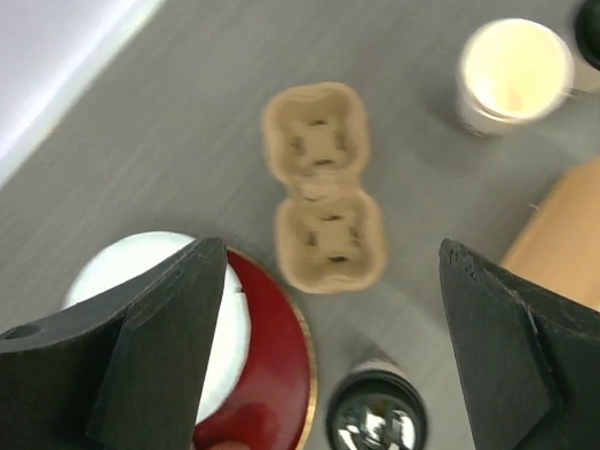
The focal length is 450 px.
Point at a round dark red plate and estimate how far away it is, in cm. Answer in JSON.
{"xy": [267, 413], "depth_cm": 49.2}
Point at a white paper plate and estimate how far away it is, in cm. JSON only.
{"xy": [137, 253], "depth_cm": 49.2}
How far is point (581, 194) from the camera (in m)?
0.396
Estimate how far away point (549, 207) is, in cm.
47.7
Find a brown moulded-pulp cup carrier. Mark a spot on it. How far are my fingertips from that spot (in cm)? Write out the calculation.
Where the fingertips would meet: pixel (330, 245), depth: about 14.9 cm
Brown moulded-pulp cup carrier: pixel (331, 245), depth: about 48.1 cm
Forward = object depth - fingertip depth = 48.1 - 14.9 = 33.2 cm
Right of the fingertips: about -0.7 cm
Down from the fingertips: about 4.1 cm
Distance = sqrt(forward^2 + right^2 + down^2) = sqrt(33.2^2 + (-0.7)^2 + 4.1^2) = 33.5 cm
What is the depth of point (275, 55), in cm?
54.9
